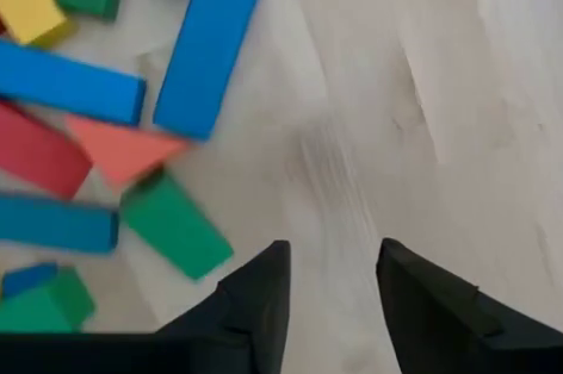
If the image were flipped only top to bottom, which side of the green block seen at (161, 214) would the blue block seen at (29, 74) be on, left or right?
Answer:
Left
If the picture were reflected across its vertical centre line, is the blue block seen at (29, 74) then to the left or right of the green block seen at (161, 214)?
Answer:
Right
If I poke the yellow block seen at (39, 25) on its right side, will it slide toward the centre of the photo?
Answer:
No
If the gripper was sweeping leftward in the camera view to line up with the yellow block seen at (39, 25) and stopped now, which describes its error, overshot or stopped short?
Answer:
Stopped short
